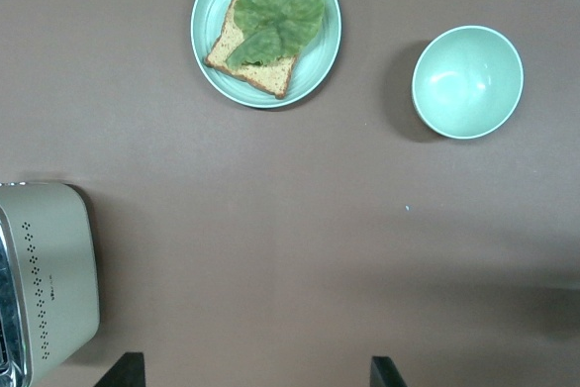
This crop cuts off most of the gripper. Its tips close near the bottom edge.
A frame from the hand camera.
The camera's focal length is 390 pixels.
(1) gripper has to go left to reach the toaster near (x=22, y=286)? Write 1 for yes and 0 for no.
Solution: 1
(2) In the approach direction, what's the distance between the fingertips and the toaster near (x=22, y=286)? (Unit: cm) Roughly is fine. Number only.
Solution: 26
